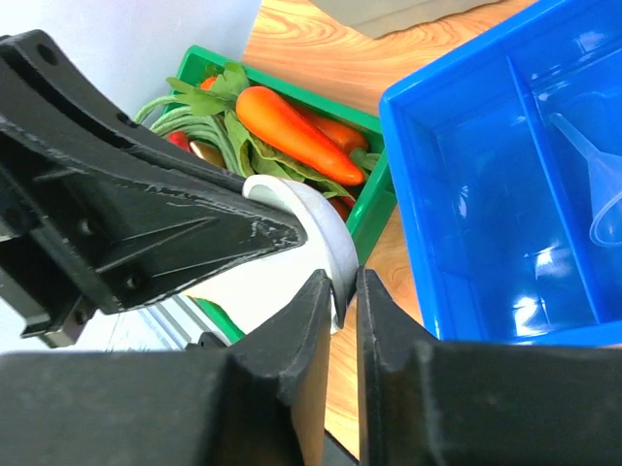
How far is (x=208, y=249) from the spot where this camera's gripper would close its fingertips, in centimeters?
5.2

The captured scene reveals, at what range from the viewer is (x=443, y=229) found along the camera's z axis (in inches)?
11.84

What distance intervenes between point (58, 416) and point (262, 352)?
0.046 m

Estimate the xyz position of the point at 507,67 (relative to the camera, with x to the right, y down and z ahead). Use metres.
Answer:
(0.136, -0.115, 0.277)

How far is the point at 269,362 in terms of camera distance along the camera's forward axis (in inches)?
2.82

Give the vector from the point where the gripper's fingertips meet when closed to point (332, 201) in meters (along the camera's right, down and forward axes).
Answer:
(0.014, -0.044, 0.206)

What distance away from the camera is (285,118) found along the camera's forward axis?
0.385 meters

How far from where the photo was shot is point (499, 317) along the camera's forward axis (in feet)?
0.988

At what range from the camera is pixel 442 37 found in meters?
0.374

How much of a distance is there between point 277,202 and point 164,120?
44.9 cm

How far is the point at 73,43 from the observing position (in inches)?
19.62

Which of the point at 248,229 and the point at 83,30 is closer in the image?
the point at 248,229

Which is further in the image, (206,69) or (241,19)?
(241,19)

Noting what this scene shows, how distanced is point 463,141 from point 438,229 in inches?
3.71

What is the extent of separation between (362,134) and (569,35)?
0.592 ft

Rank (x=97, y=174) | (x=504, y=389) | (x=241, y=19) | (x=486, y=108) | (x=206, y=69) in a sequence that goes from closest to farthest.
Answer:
(x=504, y=389) < (x=97, y=174) < (x=486, y=108) < (x=206, y=69) < (x=241, y=19)

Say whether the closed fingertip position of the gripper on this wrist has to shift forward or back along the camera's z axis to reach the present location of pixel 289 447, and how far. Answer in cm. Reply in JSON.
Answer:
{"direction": "back", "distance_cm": 8.5}

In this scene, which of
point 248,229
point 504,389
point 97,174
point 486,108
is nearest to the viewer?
point 504,389

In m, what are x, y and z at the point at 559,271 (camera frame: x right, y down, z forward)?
(0.174, 0.027, 0.279)

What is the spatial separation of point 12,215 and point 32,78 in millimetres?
46

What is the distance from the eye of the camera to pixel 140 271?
0.177m

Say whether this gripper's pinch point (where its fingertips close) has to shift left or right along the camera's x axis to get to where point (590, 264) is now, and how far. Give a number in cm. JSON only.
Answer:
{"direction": "right", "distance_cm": 16.9}

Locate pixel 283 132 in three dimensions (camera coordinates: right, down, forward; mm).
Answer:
(-24, -91, 380)

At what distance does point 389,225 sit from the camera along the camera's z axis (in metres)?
0.382

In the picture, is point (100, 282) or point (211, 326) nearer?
point (100, 282)

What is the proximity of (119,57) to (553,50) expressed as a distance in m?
0.491

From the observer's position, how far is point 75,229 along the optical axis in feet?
0.504
